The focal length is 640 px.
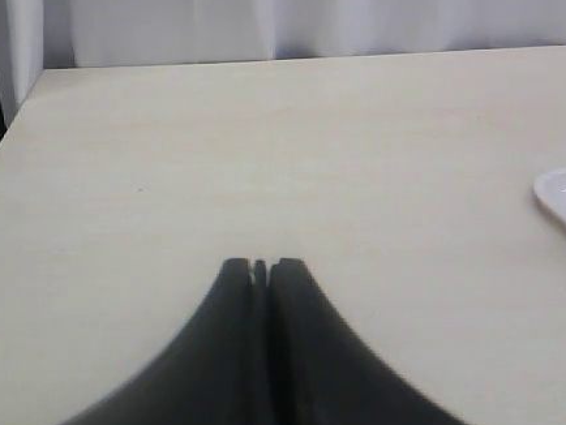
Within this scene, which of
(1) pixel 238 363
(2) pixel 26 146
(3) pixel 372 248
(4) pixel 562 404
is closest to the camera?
(1) pixel 238 363

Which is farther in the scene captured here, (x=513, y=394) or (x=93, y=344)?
(x=93, y=344)

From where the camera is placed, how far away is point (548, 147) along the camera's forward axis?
0.51 meters

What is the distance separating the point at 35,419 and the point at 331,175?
0.26m

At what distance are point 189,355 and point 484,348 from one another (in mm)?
296

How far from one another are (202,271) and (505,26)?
0.45 m

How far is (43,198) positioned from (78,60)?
0.24 m

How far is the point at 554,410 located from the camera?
315 millimetres

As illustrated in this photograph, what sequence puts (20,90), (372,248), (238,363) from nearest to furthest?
(238,363), (372,248), (20,90)

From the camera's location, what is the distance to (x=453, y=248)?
0.42 m

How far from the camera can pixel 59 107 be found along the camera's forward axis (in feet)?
2.00

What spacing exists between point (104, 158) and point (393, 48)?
1.082 feet

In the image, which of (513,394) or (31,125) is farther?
(31,125)

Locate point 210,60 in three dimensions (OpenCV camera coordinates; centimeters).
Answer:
(-7.7, -16.2, 67.5)

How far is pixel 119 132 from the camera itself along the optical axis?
56.3 centimetres

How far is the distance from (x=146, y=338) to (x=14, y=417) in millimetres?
75

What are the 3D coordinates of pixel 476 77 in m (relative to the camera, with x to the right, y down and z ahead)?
(0.188, -0.132, 0.621)

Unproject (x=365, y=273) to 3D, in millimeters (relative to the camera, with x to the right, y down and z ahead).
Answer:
(51, 37, 401)

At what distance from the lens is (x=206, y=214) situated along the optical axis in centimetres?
45.9

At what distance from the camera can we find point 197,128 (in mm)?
563

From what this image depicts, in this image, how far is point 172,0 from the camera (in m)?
0.63

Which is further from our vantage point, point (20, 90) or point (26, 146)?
point (20, 90)

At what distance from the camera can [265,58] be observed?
674 mm
